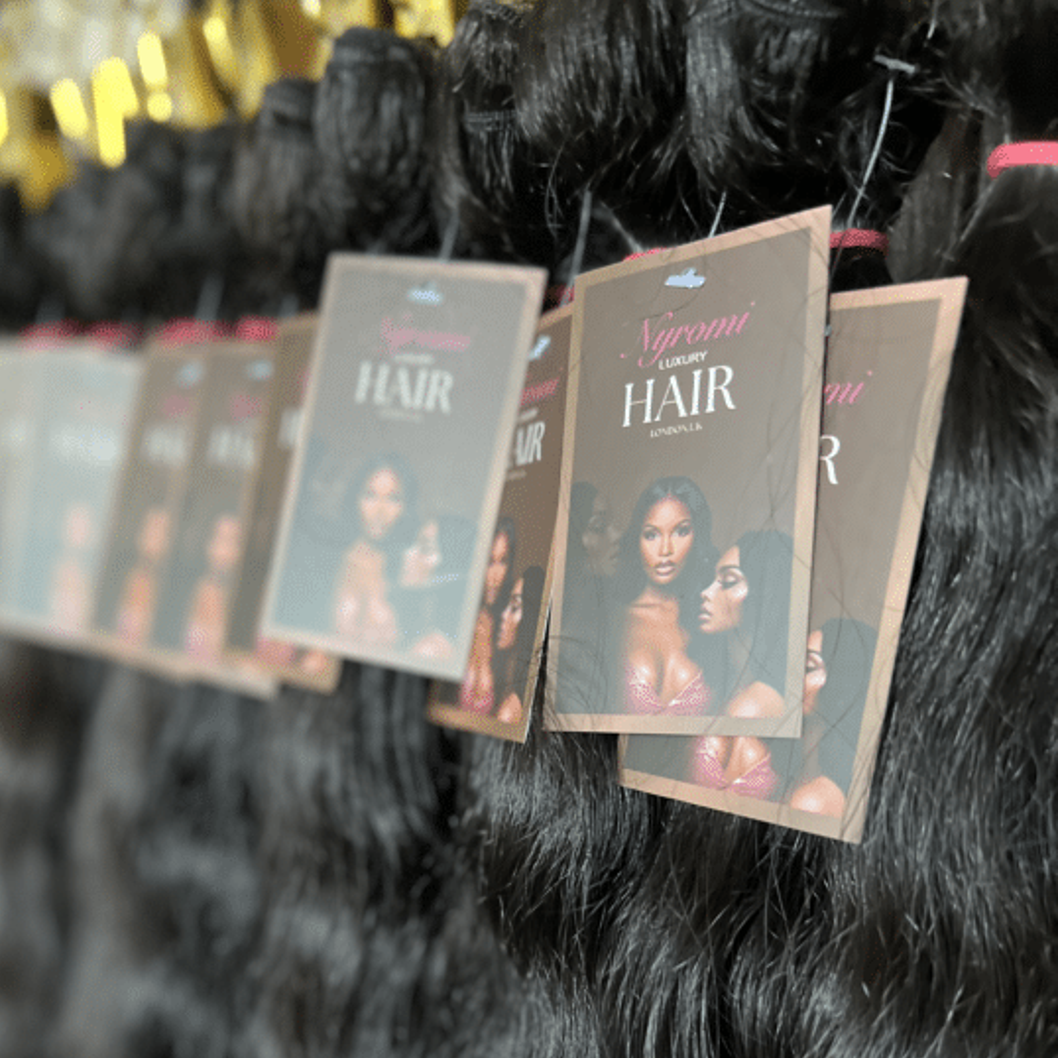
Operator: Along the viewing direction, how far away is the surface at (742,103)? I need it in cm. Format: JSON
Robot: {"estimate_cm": 30.6}
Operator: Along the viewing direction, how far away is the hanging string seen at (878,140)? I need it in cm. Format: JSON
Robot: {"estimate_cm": 31.2}
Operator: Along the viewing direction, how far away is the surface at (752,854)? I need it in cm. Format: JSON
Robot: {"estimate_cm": 32.9}
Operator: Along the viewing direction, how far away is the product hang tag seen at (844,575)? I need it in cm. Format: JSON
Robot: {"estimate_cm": 30.3}
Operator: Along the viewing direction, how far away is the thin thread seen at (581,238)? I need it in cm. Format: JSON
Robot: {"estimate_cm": 35.5}
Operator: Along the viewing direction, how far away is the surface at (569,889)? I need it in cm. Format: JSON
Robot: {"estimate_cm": 34.9}
